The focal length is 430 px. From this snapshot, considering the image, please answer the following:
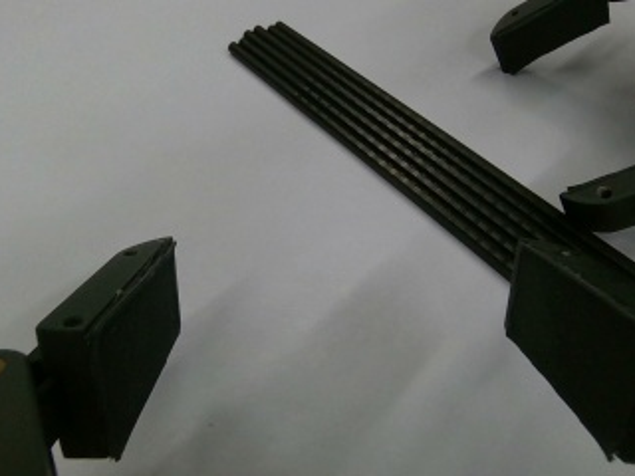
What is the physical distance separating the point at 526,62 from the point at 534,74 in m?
0.011

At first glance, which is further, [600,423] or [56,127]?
[56,127]

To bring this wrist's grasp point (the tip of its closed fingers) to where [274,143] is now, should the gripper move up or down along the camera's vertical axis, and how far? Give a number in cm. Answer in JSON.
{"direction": "up", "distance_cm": 3.8}

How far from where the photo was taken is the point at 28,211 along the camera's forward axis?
0.122 metres

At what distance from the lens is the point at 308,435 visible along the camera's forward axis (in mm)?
102

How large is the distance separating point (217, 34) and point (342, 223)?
98 mm

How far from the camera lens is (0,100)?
0.140 meters

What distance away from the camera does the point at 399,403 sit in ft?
0.358

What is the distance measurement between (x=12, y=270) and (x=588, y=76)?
230 mm

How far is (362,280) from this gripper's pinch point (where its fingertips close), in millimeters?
15

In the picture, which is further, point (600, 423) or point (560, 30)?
point (560, 30)

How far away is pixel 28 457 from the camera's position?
4.3 centimetres

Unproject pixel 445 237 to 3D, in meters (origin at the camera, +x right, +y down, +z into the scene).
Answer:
(0.040, 0.000, 0.137)

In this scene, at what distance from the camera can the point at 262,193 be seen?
0.135 metres

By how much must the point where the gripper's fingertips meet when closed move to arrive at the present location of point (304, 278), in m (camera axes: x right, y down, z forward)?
(-0.011, 0.005, 0.010)

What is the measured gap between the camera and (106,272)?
7.4 cm

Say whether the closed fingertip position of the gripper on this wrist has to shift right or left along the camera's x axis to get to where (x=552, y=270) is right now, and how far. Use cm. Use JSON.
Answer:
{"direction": "right", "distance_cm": 3.5}

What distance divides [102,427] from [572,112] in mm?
195

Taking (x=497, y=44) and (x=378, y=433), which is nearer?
(x=378, y=433)

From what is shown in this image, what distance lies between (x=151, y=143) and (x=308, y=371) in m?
0.089

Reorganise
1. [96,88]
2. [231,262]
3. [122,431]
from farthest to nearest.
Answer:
1. [96,88]
2. [231,262]
3. [122,431]

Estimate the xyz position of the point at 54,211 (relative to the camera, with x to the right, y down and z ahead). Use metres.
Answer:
(-0.077, -0.008, 0.123)

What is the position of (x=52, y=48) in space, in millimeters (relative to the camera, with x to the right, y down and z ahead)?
(-98, -70, 155)

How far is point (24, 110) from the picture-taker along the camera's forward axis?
0.139m

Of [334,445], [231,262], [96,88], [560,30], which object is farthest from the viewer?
[560,30]

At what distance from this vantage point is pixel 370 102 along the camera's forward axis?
0.158m

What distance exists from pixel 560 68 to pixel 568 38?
0.069ft
